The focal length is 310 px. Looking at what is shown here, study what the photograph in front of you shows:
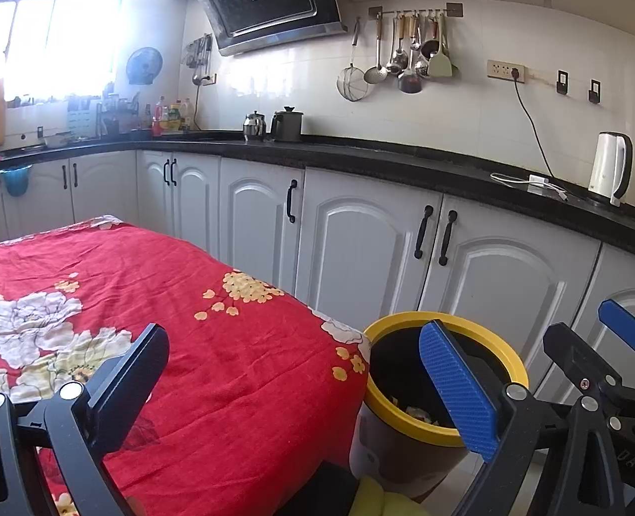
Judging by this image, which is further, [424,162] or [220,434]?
[424,162]

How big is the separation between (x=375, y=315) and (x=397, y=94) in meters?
0.914

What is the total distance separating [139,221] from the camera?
1613mm

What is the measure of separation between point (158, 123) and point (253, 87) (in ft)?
2.241

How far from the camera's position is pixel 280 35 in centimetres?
127.8

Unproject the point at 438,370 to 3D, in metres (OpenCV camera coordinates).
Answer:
(0.044, 0.040, 0.099)

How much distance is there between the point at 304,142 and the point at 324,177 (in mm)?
711

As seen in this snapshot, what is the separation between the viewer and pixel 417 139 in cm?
115.8

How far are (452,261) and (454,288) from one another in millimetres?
67

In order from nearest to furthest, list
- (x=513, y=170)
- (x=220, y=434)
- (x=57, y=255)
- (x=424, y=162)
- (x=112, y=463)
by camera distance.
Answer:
(x=112, y=463) < (x=220, y=434) < (x=57, y=255) < (x=424, y=162) < (x=513, y=170)

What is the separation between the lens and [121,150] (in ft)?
4.584

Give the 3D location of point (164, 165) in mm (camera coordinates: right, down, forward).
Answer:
(-734, -446, 1308)

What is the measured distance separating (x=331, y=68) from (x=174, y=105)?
1.187 metres

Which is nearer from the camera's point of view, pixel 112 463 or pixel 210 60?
pixel 112 463

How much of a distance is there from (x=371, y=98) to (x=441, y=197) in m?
0.803

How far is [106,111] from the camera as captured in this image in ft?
5.217

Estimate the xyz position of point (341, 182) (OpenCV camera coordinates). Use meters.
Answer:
(0.064, -0.196, 0.785)

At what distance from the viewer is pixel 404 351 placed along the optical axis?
0.515 metres

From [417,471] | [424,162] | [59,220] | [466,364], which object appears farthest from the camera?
[59,220]

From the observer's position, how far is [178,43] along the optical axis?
1.827 m

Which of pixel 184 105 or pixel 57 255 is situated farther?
pixel 184 105

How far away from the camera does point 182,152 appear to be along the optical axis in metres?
1.192

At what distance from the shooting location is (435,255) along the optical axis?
0.685 metres
